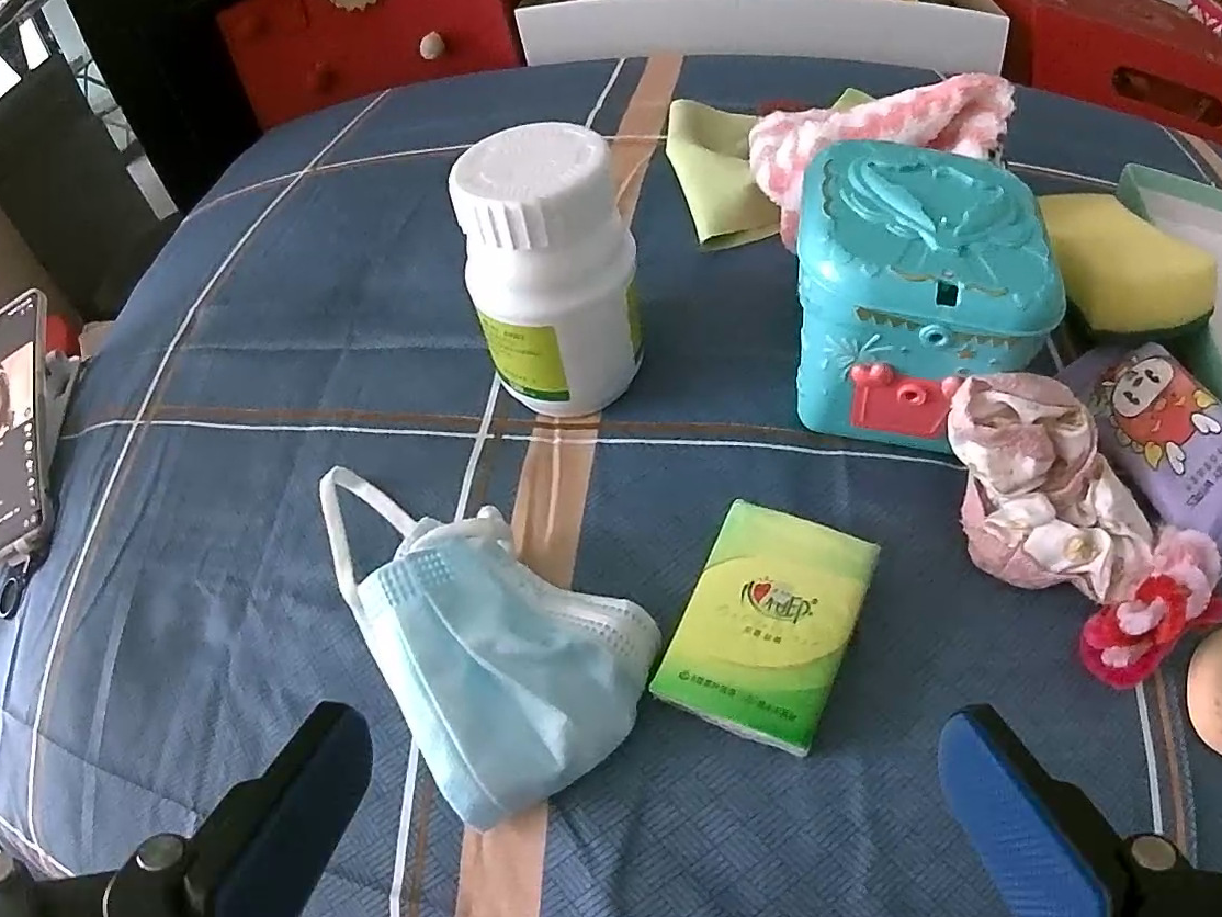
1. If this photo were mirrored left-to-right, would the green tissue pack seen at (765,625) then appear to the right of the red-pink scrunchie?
yes
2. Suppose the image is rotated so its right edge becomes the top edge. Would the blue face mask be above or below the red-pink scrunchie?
below
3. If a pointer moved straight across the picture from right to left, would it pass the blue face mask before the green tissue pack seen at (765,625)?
no
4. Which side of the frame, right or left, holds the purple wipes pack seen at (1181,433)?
right
